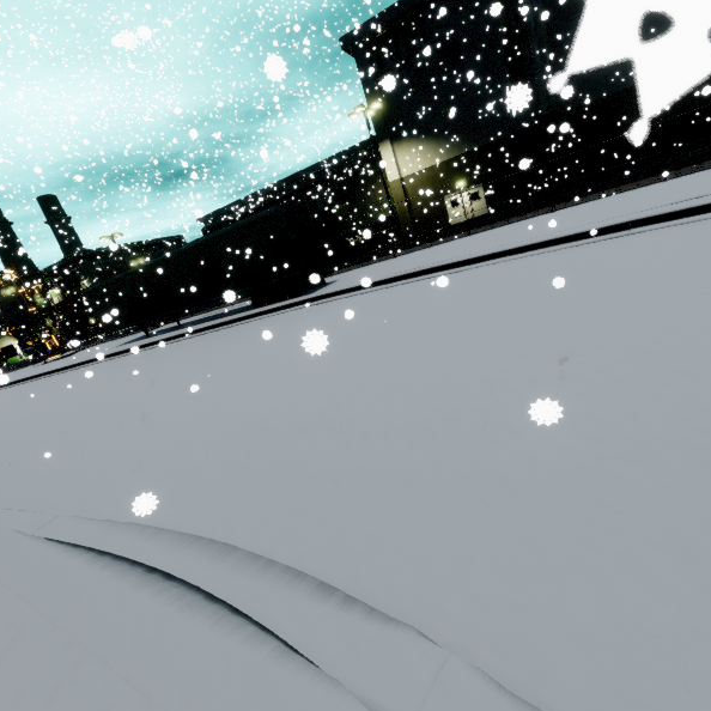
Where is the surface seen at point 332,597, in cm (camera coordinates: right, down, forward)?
(-12, 129, 204)

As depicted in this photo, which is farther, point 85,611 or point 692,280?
point 692,280

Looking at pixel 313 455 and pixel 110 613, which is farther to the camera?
pixel 313 455

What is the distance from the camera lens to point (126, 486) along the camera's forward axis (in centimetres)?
436

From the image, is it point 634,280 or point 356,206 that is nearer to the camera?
point 634,280

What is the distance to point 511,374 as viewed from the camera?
3913mm

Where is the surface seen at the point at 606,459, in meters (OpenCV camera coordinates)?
(1.59, 0.66, 2.44)

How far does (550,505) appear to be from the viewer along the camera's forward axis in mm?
2222

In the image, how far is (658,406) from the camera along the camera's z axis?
2.72m

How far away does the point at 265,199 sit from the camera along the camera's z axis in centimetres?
4688

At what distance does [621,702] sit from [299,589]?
58.0 inches

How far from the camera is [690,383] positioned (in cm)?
286

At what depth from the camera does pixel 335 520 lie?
8.86 feet

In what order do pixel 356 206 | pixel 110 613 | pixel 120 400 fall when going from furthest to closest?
pixel 356 206 > pixel 120 400 > pixel 110 613

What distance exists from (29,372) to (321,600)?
33452 millimetres

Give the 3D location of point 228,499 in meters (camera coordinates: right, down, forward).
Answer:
(-1.13, 1.28, 3.39)

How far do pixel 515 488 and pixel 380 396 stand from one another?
2.16 metres

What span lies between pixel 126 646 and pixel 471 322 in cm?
544

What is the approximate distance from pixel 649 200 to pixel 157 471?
12.9 metres

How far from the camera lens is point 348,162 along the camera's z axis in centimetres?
4137

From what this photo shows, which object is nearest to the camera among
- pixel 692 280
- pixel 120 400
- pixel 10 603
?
pixel 10 603

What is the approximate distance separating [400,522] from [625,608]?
47.5 inches

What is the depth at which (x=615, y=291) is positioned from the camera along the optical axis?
206 inches
